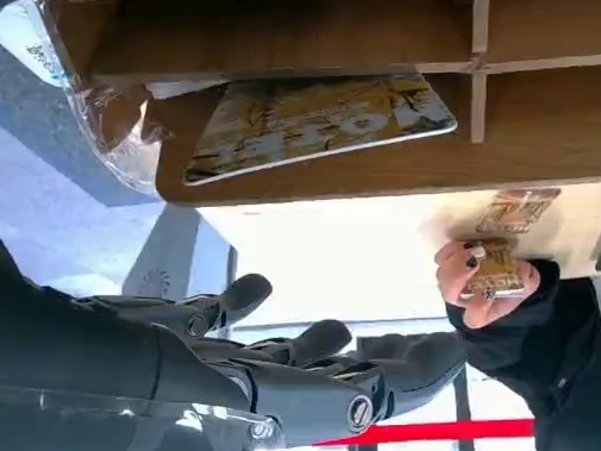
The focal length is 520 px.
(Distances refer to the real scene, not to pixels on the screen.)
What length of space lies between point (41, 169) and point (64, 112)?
0.395 metres

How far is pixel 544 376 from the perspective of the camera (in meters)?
0.649

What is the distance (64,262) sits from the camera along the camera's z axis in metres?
2.610

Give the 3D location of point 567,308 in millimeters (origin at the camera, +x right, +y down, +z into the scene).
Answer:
(347, 109, 654)

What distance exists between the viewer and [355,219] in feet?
1.548

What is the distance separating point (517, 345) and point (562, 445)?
0.574 feet

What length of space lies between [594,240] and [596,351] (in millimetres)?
228

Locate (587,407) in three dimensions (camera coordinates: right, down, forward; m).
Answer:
(0.373, 0.237, 0.651)

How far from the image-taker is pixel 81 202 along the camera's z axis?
79.78 inches

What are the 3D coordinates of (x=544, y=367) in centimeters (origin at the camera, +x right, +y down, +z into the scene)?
(31.3, 18.2, 64.5)

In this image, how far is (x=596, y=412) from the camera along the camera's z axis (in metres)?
0.651

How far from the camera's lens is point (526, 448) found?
3.181 meters

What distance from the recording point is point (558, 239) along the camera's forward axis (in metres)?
0.511

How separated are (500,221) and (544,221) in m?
0.042

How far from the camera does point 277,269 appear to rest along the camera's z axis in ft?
1.926

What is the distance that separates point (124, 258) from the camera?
100.34 inches
